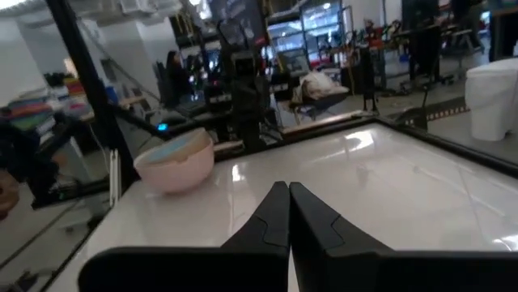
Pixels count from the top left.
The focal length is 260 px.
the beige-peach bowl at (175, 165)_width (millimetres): 161
